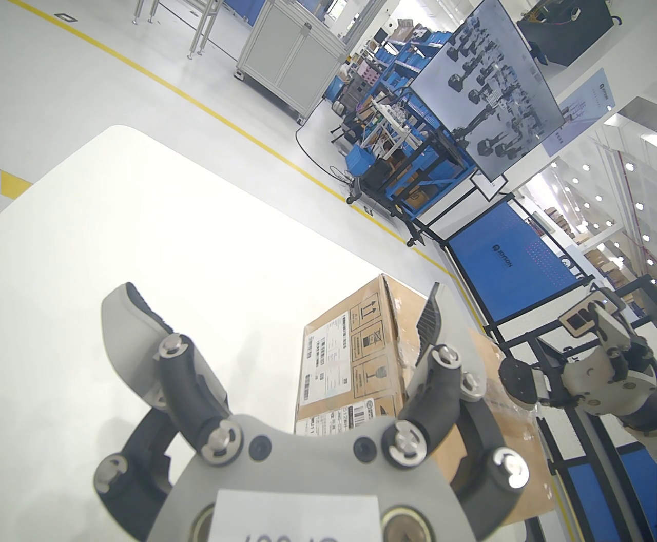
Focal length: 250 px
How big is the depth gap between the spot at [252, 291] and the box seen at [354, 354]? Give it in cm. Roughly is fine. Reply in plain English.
Approximately 10cm.
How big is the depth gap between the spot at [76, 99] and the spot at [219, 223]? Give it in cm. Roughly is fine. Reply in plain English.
Approximately 81cm.
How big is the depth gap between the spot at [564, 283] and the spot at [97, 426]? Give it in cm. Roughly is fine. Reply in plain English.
Approximately 225cm.
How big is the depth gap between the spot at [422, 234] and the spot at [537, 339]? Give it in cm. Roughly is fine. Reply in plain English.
Approximately 280cm.
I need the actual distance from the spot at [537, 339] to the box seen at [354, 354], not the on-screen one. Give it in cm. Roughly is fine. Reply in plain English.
The distance is about 88cm.
